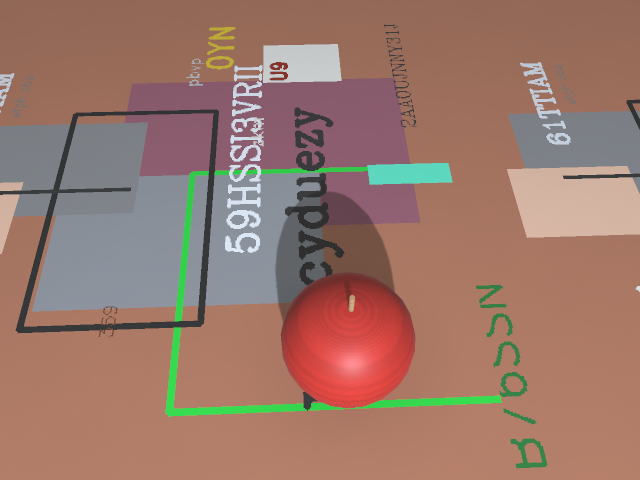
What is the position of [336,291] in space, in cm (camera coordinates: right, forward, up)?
(0.7, 27.3, -2.3)

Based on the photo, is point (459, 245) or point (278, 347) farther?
point (459, 245)

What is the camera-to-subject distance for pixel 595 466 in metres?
0.286

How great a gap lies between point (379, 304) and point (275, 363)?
0.075 m

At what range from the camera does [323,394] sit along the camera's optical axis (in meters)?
0.270

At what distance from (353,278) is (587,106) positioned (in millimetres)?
251

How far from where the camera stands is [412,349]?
0.278 metres

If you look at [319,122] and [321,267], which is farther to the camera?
[319,122]

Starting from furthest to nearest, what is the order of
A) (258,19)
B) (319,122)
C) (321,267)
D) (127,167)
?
(258,19), (319,122), (127,167), (321,267)

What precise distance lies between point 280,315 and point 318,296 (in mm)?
62

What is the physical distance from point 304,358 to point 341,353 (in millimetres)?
18

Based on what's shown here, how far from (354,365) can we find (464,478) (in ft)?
0.264

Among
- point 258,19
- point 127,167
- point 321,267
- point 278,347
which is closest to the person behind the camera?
point 278,347

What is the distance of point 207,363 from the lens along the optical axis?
0.313 m

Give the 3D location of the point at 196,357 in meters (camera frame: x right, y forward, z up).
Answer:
(-0.064, 0.315, -0.061)

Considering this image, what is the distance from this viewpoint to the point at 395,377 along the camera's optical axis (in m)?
0.270

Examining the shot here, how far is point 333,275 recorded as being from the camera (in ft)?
0.941

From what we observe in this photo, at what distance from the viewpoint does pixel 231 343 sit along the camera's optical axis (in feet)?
1.050

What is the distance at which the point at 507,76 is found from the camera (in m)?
0.444

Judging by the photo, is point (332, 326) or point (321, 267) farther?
point (321, 267)

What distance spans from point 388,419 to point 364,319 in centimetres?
6.4

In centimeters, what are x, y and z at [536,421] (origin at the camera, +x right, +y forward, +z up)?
(10.6, 29.8, -8.9)

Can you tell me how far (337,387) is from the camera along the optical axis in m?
0.264
